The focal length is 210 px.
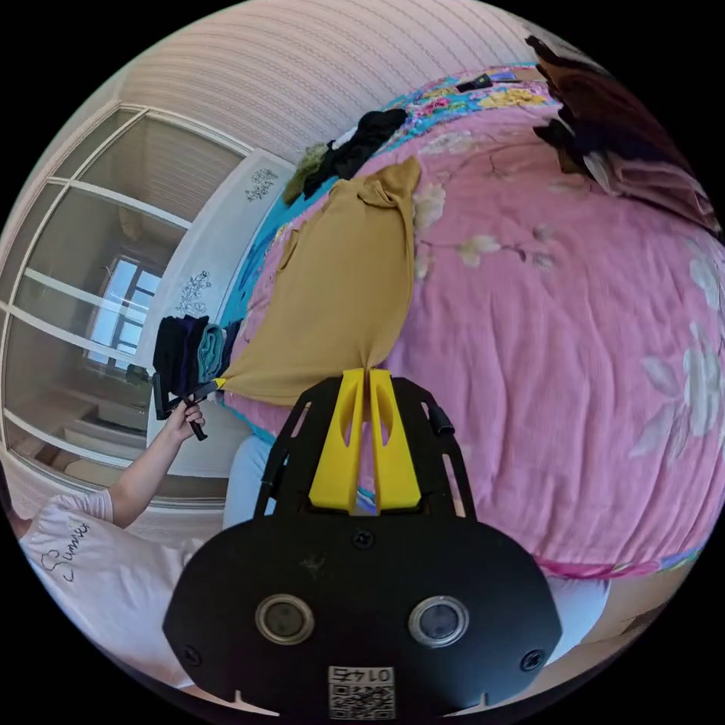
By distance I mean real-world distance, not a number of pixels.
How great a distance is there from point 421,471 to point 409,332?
7.57 inches

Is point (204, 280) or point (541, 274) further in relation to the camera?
point (204, 280)

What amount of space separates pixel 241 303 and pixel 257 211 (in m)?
0.824

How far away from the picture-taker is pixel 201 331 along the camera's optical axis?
67.4 cm

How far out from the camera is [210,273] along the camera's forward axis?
3.478 ft

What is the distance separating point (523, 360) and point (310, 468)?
0.179m

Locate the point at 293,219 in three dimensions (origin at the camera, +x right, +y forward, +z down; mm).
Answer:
(-303, 794, -625)

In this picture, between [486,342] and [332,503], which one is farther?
[486,342]

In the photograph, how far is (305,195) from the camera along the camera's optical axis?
807 mm

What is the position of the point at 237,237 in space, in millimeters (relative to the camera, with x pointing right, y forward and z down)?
(-825, 1142, -824)

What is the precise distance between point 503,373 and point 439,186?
0.324 metres

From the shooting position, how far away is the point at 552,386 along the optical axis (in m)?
0.128

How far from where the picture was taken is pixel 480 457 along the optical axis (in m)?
0.154

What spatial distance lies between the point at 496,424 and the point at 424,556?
0.499ft

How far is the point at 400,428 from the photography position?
0.080 meters

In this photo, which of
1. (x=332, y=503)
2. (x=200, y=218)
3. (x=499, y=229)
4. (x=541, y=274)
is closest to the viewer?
(x=332, y=503)

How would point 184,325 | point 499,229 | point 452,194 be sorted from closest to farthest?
point 499,229 → point 452,194 → point 184,325

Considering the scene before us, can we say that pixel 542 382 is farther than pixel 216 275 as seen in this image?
No

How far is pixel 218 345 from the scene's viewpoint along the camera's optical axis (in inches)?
27.96

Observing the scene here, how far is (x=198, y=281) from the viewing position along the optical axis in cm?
101.9

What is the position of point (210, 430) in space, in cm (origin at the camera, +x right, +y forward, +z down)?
(-102.6, 118.8, 44.6)

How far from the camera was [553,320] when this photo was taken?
0.452 ft

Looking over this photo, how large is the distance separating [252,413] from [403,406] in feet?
1.746
